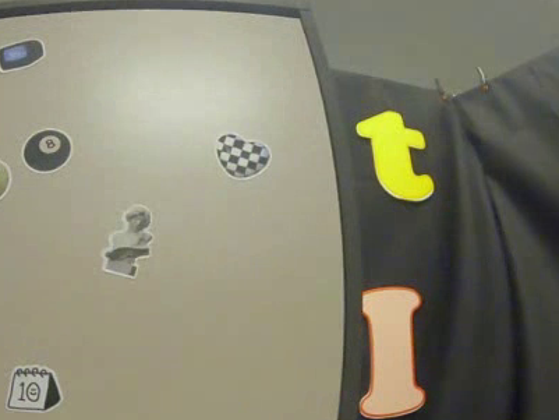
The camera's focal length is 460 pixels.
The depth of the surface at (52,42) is 38.6 centimetres.
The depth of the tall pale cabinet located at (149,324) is 31.5 centimetres.
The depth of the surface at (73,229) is 32.5 centimetres.
